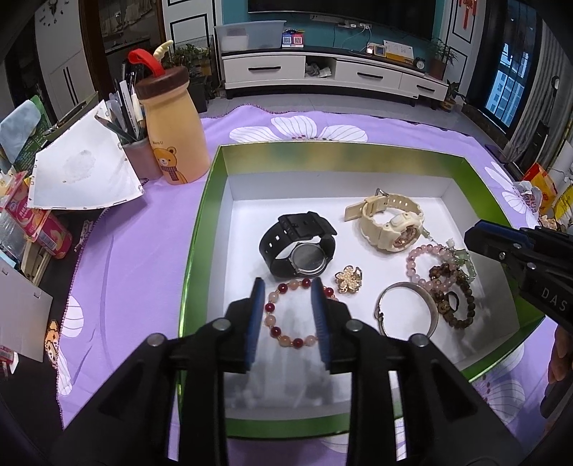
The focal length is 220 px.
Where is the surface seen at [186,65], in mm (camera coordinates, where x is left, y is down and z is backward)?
(772, -1251, -1223)

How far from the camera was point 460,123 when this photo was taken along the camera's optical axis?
5.236ft

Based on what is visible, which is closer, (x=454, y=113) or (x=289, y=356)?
(x=289, y=356)

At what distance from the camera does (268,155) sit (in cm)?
19.0

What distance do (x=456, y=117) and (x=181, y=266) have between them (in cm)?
281.2

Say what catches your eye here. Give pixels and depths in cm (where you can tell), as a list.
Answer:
- green-walled box (201, 229): 13.1 cm
- red bead bracelet (290, 315)
- black watch (301, 247)

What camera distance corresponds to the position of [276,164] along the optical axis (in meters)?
0.198

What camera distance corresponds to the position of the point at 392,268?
189 millimetres

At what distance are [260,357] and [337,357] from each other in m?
0.102

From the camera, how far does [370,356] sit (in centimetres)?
6.0

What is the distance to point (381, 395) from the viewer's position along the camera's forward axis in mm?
44

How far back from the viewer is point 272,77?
1.374 meters

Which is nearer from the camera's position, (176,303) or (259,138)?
(176,303)

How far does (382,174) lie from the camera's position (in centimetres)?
21.2

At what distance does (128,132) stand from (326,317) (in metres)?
0.332

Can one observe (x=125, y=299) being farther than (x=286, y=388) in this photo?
Yes

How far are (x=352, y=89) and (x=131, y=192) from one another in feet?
6.081

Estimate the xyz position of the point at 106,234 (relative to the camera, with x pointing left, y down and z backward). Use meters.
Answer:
(0.223, 0.009, -0.205)
